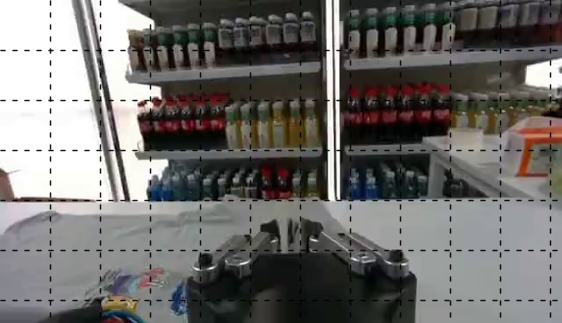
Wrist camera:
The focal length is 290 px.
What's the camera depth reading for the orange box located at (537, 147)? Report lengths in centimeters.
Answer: That's 60.3 cm.
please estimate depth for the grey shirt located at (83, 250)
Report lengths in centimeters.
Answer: Maybe 41.3 cm.
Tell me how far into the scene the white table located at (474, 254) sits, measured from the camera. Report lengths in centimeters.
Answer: Approximately 36.3 cm.
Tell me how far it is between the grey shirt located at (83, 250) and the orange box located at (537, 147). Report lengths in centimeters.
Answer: Best guess: 85.6 cm.
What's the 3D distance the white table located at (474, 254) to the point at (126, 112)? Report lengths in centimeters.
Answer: 220.3 cm
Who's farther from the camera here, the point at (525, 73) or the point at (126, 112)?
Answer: Probably the point at (126, 112).
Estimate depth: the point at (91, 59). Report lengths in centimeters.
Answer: 196.3 cm or so.
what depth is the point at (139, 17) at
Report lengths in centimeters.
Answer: Roughly 184.3 cm.
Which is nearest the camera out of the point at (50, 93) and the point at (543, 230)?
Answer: The point at (543, 230), I think.
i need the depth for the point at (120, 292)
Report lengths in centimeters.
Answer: Estimated at 32.0 cm.
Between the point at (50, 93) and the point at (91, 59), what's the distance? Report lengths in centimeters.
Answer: Around 44.5 cm.
